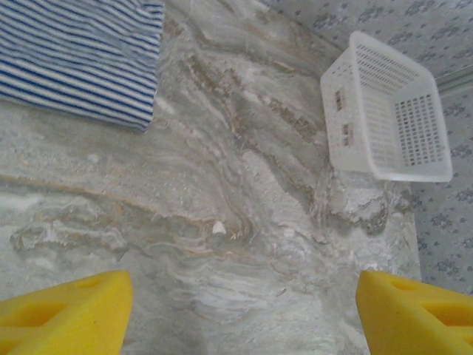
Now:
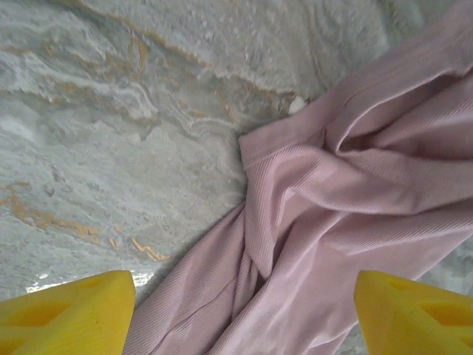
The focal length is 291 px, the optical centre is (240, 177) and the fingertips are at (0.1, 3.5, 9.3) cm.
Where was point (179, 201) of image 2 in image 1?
[141, 299]
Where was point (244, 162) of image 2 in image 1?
[184, 268]
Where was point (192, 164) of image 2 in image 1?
[149, 273]
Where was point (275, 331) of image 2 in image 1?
out of view
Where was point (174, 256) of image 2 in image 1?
[138, 339]
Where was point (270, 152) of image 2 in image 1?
[199, 260]
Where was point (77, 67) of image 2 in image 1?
[81, 224]
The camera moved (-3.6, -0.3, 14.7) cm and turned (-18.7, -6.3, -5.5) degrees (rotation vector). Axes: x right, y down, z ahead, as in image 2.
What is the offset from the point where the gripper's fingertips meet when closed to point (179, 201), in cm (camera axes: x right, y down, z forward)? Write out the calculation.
In image 1: (141, 299)
Lens distortion: small, but the parallax is too slight for a reliable depth
Estimated depth ≈ 21.3 cm
Right of the camera = (x - centre x) · depth / focal length = (179 - 240) · 21.3 / 291 = -4.5 cm
Down from the camera = (y - centre y) · depth / focal length = (201 - 177) · 21.3 / 291 = 1.8 cm
Offset = (right, down, depth) - fingertips = (-4.5, 1.8, 21.3) - (0.1, 3.5, 9.3) = (-4.6, -1.7, 12.0) cm
If I closed now, would that point be between the fingertips? no
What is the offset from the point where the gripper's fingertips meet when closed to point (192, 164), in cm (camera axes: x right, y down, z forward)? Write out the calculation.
In image 1: (149, 273)
Lens distortion: small
With the camera's turn undone = (149, 273) rotated by (18.7, 6.3, 5.5) degrees = (183, 167)
Parallax in x = 183 - 192 = -9 px, too small to triangulate
Estimated depth ≈ 21.3 cm
Right of the camera = (x - centre x) · depth / focal length = (192 - 240) · 21.3 / 291 = -3.5 cm
Down from the camera = (y - centre y) · depth / focal length = (164 - 177) · 21.3 / 291 = -1.0 cm
Offset = (right, down, depth) - fingertips = (-3.5, -1.0, 21.3) - (0.1, 3.5, 9.3) = (-3.6, -4.5, 12.0) cm
If I closed now, would that point be between the fingertips? no
